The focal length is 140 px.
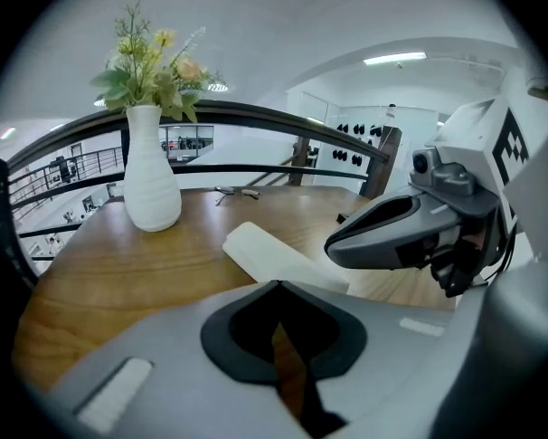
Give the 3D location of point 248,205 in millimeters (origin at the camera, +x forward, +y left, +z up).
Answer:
(330, 64, 34)

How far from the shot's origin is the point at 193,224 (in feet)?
0.762

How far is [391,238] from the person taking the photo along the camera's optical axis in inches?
2.85

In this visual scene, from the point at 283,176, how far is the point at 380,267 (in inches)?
87.13

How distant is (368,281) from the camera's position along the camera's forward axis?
16.5 cm

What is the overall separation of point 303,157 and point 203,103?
6.653ft

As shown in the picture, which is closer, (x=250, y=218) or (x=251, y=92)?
(x=250, y=218)

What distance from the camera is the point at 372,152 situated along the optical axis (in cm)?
77.3

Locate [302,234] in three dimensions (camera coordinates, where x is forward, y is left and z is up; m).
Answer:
(0.252, -0.054, -0.029)

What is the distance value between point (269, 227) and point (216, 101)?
1.436 feet

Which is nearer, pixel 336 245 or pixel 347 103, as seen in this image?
pixel 336 245

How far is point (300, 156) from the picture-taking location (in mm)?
2087

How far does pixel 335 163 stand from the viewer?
3418 millimetres

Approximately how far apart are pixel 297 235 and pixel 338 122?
4292 millimetres

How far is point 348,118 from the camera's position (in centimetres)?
276.3

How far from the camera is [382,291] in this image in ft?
0.489

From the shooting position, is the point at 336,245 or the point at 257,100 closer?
the point at 336,245

